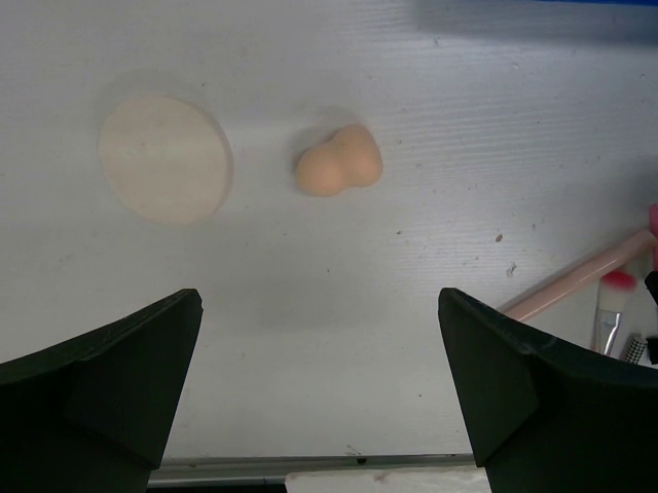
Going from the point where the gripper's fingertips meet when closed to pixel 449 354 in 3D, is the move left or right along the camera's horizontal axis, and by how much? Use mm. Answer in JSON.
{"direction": "right", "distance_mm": 46}

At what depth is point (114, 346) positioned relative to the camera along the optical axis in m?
0.093

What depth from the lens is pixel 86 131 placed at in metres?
0.269

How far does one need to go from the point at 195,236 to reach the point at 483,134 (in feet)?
0.689

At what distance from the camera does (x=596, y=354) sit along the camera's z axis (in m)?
0.082

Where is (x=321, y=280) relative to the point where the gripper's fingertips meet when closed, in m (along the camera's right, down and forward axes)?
(-0.002, 0.005, 0.152)

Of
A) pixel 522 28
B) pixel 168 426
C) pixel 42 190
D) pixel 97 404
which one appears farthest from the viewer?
pixel 42 190

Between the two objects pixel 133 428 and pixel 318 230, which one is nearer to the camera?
pixel 133 428

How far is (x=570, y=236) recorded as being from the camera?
27.8 cm

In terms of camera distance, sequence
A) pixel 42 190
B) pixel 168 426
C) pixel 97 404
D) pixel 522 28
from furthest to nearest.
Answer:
pixel 42 190 → pixel 522 28 → pixel 168 426 → pixel 97 404

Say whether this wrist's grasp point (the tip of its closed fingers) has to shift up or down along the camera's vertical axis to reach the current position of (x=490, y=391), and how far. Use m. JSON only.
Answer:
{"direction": "down", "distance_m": 0.020}

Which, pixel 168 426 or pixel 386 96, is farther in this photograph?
pixel 386 96

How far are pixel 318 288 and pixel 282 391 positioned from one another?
0.106 metres

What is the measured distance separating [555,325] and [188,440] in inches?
13.18

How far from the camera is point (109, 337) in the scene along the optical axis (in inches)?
3.84

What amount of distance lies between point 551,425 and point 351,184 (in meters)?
0.189

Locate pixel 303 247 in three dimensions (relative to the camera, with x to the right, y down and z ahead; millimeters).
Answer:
(-20, -4, 292)

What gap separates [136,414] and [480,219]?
0.241 metres

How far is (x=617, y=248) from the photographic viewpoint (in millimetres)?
277

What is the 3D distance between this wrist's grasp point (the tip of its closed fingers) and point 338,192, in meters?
0.118

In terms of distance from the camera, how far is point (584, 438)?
64mm

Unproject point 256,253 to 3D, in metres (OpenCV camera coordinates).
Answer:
(-0.055, 0.001, 0.296)

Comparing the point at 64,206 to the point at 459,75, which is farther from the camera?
the point at 64,206

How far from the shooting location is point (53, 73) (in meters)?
0.256

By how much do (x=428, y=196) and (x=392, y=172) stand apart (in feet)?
0.099

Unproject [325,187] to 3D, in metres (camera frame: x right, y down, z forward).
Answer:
(-0.004, -0.040, 0.246)

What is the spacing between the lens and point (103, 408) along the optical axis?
89 millimetres
